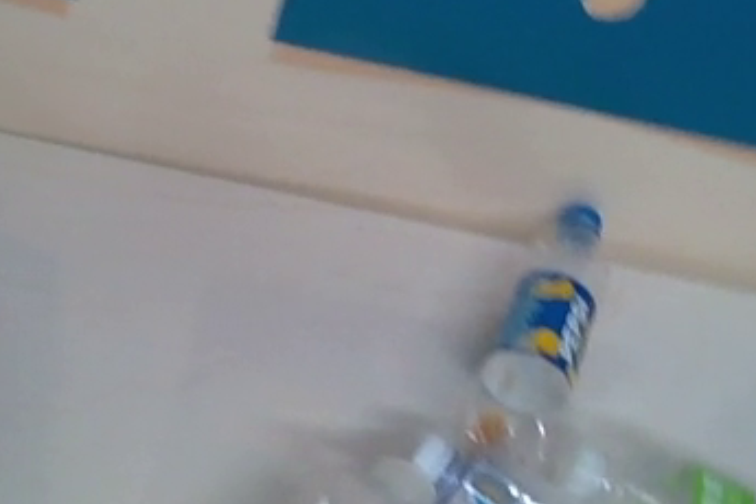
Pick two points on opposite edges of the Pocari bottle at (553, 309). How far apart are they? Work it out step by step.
True span: about 5.3 cm
Edge pixels: (515, 292), (591, 326)
Apparent span = sqrt((591 - 515)^2 + (326 - 292)^2) = 83 px
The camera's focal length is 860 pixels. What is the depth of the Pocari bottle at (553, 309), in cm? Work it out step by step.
Distance from the camera = focal length * true span / apparent span = 860 * 5.3 / 83 = 54.9 cm
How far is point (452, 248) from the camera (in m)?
0.648
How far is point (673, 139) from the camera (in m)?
0.591
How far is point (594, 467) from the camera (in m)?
0.506
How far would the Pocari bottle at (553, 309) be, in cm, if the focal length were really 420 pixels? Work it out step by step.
Distance from the camera = focal length * true span / apparent span = 420 * 5.3 / 83 = 26.8 cm
